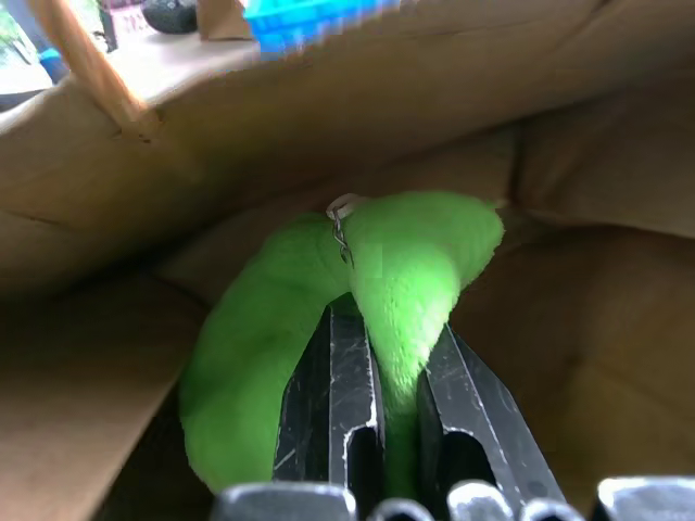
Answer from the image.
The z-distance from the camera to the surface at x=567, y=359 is 13.4 centimeters.
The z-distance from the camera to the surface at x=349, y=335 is 7.1 centimeters.
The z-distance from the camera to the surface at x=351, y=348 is 6.9 centimeters.
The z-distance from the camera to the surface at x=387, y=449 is 6.6 centimeters.
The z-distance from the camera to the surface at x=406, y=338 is 6.9 centimeters.
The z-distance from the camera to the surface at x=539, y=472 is 5.7 centimeters.
